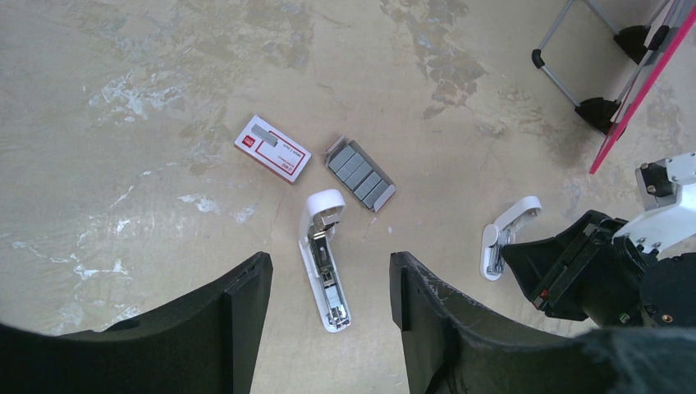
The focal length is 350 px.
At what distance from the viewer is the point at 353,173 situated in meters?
0.381

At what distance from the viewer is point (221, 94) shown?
353 mm

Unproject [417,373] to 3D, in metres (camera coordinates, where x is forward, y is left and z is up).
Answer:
(0.104, -0.019, -0.051)

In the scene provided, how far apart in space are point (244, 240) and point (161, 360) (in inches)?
11.65

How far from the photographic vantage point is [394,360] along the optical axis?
1.253ft

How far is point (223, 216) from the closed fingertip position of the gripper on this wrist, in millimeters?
228

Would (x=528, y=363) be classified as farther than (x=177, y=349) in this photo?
No

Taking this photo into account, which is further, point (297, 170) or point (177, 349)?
point (297, 170)

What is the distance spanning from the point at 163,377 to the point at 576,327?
53.7cm

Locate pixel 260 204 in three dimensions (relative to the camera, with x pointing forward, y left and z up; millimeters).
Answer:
(355, 93, -4)

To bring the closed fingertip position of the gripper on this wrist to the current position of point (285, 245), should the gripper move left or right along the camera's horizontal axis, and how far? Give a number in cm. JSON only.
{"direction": "left", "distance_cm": 6.1}

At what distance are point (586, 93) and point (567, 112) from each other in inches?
2.05

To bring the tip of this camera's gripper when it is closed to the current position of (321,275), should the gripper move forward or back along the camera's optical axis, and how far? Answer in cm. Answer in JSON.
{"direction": "forward", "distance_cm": 19.3}

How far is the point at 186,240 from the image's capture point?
13.04 inches

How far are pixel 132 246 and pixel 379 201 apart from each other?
24.0 cm

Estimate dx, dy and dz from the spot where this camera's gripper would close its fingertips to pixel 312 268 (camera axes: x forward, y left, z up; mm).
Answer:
(204, 33, -42)

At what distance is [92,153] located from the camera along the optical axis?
1.031ft

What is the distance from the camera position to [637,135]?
0.532 meters

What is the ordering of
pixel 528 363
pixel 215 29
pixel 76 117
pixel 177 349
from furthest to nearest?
pixel 215 29 > pixel 76 117 > pixel 177 349 > pixel 528 363

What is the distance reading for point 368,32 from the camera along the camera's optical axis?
41.0 cm

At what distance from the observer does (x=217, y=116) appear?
1.148 feet

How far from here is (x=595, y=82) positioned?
0.516 metres

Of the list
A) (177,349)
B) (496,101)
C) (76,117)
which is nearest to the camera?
(177,349)

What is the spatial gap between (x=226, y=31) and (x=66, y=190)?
212mm

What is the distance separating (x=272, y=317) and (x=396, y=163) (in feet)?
0.694

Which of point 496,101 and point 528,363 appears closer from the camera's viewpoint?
point 528,363

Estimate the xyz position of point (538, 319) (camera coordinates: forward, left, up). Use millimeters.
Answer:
(445, -235, -152)
